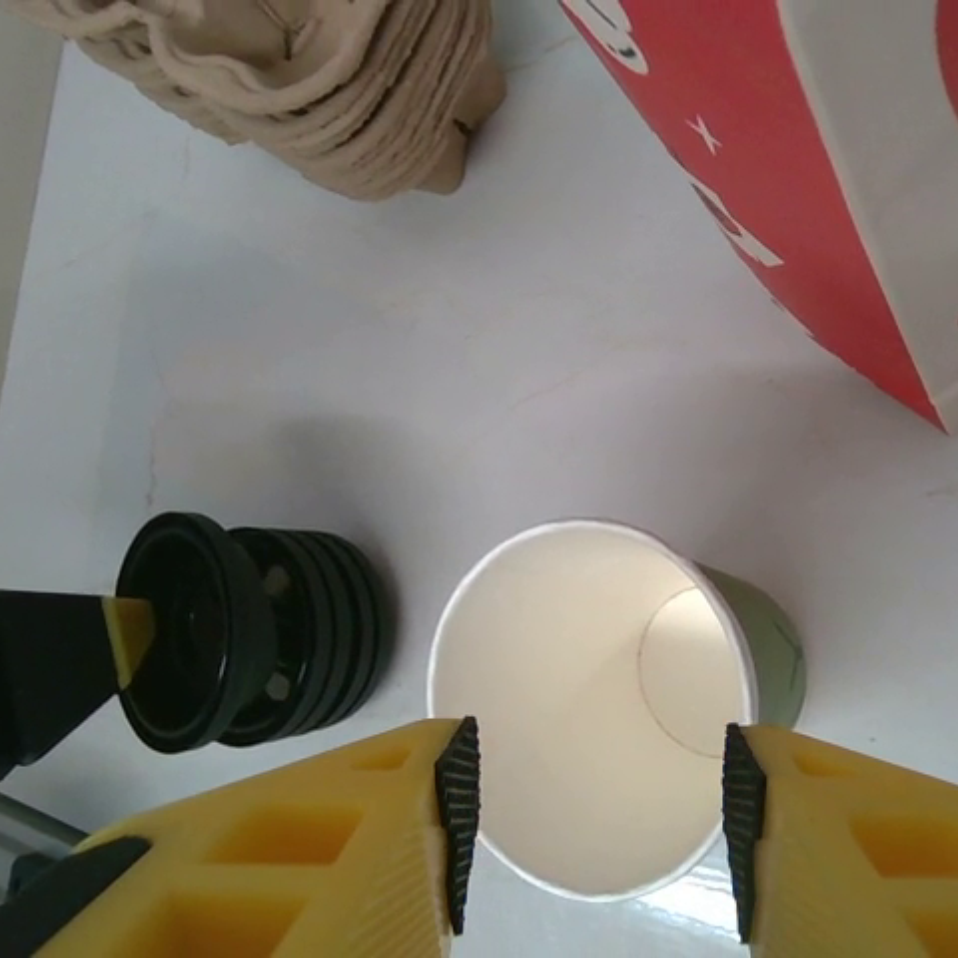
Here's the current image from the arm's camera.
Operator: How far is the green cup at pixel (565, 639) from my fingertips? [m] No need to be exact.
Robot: 0.16 m
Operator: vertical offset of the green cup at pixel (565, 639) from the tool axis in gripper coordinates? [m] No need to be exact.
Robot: down by 0.09 m
